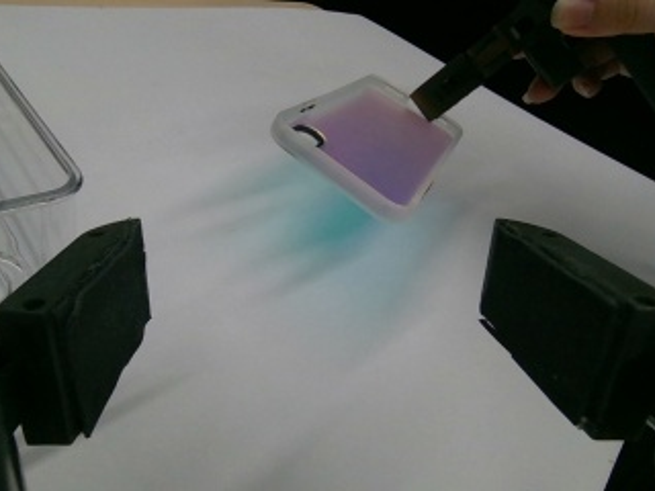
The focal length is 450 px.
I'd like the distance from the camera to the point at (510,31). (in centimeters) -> 25.5 centimetres
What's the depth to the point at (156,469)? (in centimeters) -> 14.3 centimetres
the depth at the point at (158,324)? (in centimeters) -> 18.1 centimetres
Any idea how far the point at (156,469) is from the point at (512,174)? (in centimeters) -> 37.7 centimetres
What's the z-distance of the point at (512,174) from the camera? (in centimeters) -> 41.5 centimetres
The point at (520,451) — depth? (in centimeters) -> 20.0 centimetres
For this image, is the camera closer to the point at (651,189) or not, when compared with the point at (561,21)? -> nope
